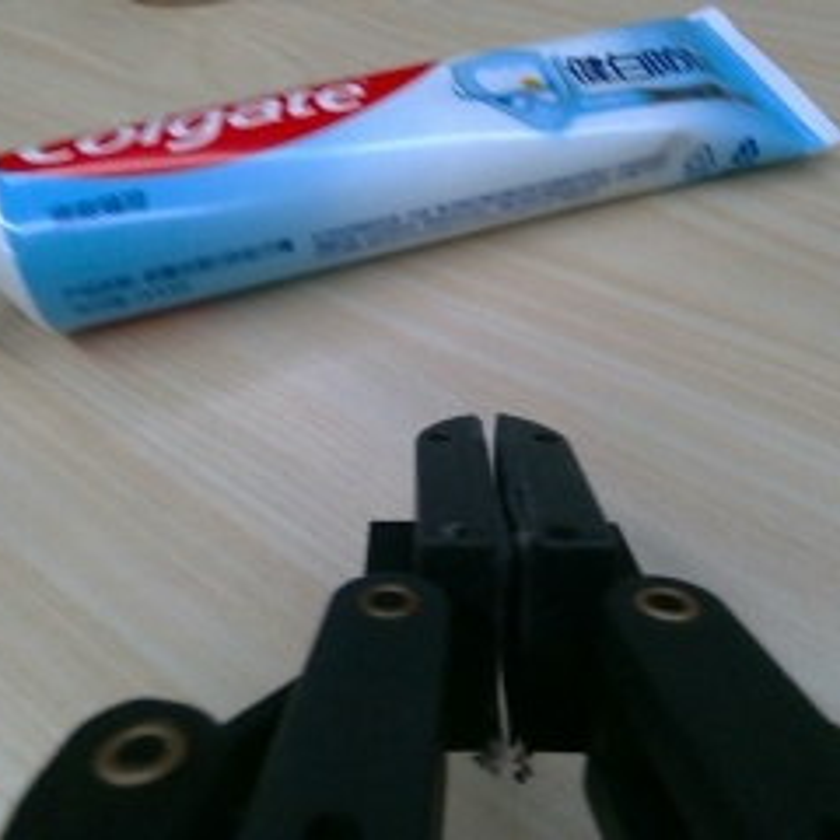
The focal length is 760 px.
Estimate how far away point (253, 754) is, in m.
0.060
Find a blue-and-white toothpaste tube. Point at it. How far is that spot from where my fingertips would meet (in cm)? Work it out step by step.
Where the fingertips would meet: at (468, 464), depth ≈ 11.2 cm
Blue-and-white toothpaste tube: at (180, 208), depth ≈ 14.8 cm
Forward = object depth - fingertip depth = 14.8 - 11.2 = 3.6 cm
Right of the fingertips ≈ -5.3 cm
Down from the fingertips ≈ -4.8 cm
Straight-line distance = sqrt(forward^2 + right^2 + down^2) = sqrt(3.6^2 + (-5.3)^2 + (-4.8)^2) = 8.0 cm
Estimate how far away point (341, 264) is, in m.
0.167
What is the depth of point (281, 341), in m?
0.165
